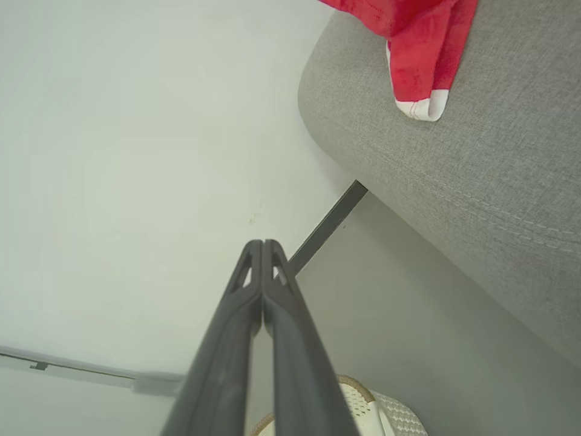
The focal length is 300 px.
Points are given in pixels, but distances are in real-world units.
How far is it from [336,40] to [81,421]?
3.352 feet

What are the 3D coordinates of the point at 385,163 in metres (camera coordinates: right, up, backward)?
(0.087, 0.050, -0.279)

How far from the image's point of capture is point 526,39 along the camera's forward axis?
18.0 centimetres

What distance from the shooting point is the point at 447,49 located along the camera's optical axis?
8.17 inches

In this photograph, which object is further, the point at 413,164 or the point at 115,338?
the point at 115,338

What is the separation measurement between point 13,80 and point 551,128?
0.69m

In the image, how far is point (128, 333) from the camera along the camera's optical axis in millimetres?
790

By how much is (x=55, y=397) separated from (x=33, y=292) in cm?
30.4

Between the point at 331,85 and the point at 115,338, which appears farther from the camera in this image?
the point at 115,338

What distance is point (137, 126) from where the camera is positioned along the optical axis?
1.789 ft

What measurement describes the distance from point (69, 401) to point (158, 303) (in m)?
0.36

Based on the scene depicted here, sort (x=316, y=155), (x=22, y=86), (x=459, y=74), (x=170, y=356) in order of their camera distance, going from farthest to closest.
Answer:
(x=170, y=356) > (x=316, y=155) > (x=22, y=86) > (x=459, y=74)

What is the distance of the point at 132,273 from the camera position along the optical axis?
698 mm

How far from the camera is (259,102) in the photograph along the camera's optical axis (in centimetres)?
58.2

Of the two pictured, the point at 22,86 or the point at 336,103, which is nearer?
the point at 336,103

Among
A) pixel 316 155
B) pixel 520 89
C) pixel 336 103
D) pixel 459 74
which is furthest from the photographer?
pixel 316 155

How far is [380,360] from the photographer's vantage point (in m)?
0.54

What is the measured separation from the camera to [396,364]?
516 mm

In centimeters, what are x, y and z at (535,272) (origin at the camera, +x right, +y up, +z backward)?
(14.2, -3.2, -17.1)

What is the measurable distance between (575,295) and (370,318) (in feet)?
1.56

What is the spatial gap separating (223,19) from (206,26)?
0.03 m

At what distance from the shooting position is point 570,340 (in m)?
0.18

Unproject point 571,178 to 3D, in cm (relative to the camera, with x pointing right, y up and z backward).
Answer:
(14.0, 2.0, -14.9)
